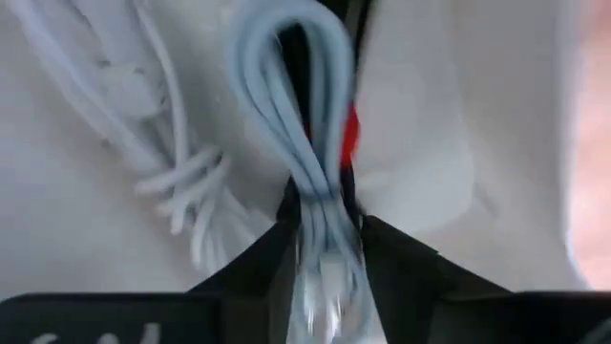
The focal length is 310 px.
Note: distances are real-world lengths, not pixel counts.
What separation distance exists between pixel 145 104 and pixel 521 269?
0.714ft

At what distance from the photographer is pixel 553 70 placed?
0.357 feet

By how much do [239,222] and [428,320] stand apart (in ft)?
0.249

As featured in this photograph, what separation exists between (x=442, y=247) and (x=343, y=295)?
80mm

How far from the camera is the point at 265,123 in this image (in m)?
0.092

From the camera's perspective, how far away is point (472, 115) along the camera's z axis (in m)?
0.118

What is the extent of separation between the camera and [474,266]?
18.0 cm

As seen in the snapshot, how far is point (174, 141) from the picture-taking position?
106 millimetres

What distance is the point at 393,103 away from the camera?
0.114m

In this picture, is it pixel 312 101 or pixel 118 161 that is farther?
pixel 118 161

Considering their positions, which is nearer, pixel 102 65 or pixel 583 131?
pixel 102 65

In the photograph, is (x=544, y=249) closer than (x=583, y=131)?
No

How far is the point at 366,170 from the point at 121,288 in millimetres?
142

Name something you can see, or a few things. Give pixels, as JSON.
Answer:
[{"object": "white cable", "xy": [163, 143]}, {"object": "grey cable", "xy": [305, 163]}]

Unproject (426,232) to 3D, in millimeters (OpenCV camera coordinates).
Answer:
(63, 30, 159)

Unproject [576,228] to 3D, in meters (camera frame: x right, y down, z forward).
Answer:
(0.146, 0.030, 0.164)

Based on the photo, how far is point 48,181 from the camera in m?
0.122

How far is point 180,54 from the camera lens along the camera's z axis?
0.094 m
